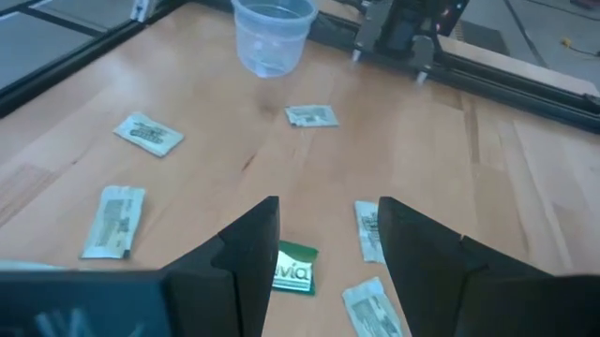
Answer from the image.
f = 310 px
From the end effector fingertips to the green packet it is 0.142 metres.
